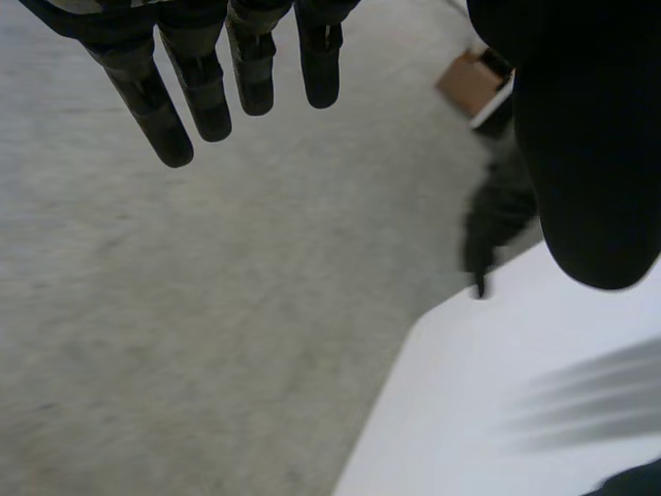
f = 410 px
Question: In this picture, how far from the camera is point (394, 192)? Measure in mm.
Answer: 1152mm

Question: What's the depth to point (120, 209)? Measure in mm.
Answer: 746mm

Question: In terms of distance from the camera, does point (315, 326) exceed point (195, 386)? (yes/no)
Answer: Yes

